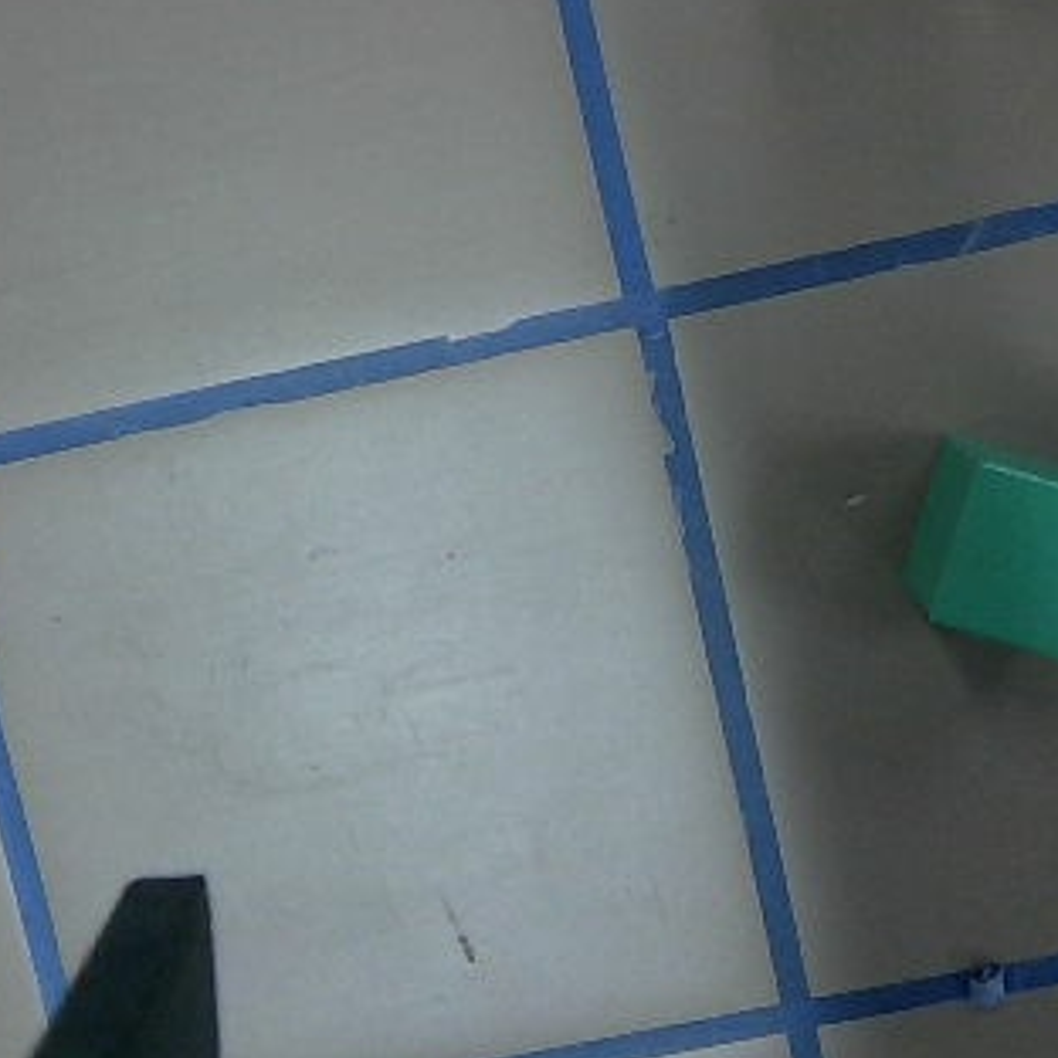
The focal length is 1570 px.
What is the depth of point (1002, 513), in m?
0.451
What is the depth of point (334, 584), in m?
0.505
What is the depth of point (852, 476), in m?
0.495
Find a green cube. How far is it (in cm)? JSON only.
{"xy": [1019, 551], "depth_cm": 45.2}
